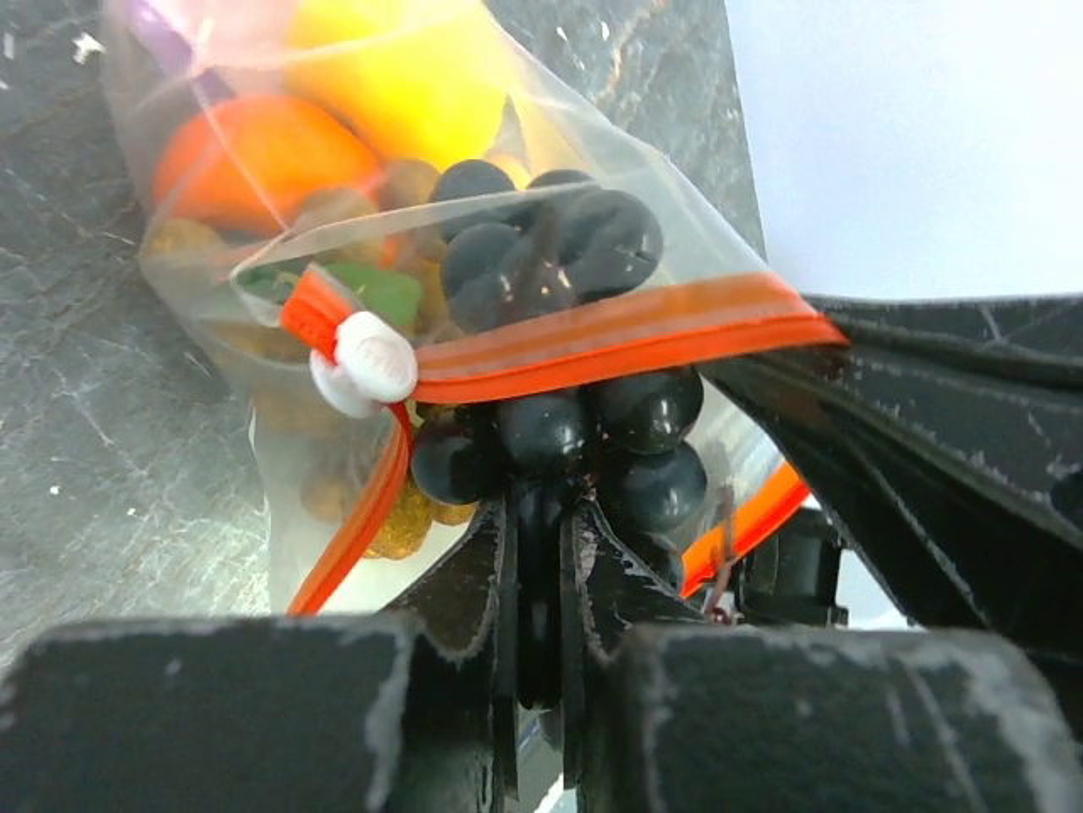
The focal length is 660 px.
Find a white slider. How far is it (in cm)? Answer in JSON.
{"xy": [374, 371], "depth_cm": 11.2}
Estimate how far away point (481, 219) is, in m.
0.133
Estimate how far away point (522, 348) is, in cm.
11.4
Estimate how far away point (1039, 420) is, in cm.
8.9
